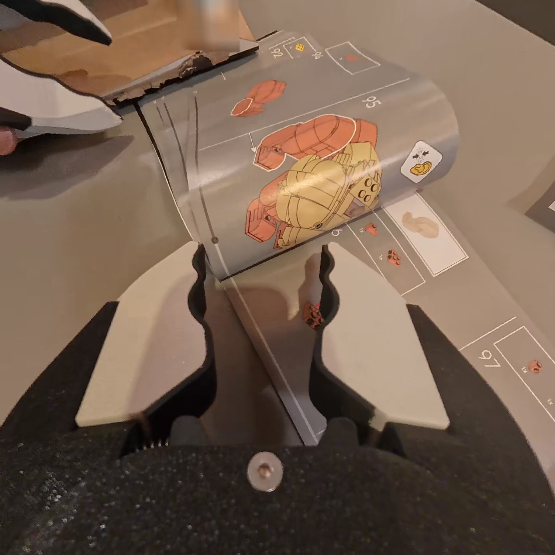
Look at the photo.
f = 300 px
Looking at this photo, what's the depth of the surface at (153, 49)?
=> 23 centimetres.
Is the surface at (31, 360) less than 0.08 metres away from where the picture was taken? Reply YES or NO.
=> NO.
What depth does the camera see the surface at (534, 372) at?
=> 15 centimetres.
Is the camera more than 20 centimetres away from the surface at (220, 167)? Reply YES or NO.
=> NO.
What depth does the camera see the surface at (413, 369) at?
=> 7 centimetres.
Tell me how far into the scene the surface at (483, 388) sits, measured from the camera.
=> 7 centimetres.
